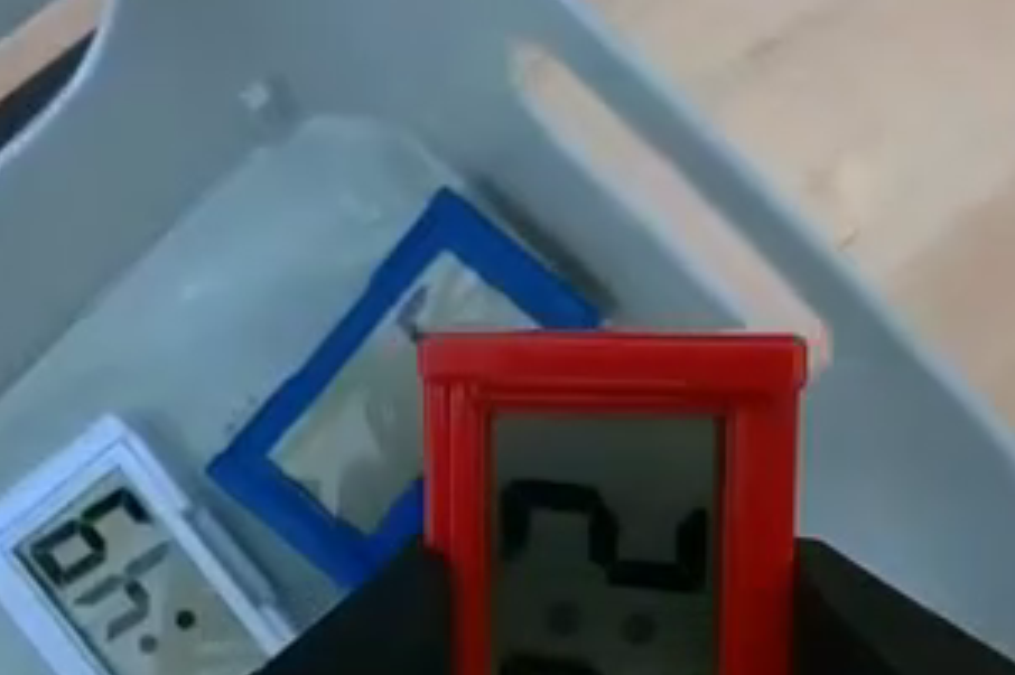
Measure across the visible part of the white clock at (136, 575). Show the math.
Real span ~ 3.6 cm
Opposite edges: (41, 653), (207, 517)
Span in the image = sqrt((207 - 41)**2 + (653 - 517)**2) = 215 px
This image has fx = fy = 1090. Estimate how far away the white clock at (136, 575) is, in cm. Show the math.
Depth = focal length * real span / span in the image = 1090 * 3.6 / 215 = 18.3 cm
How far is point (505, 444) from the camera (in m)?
0.100
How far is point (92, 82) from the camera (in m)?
0.157
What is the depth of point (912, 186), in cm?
21.2
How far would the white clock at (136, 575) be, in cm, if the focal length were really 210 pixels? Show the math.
Depth = focal length * real span / span in the image = 210 * 3.6 / 215 = 3.5 cm
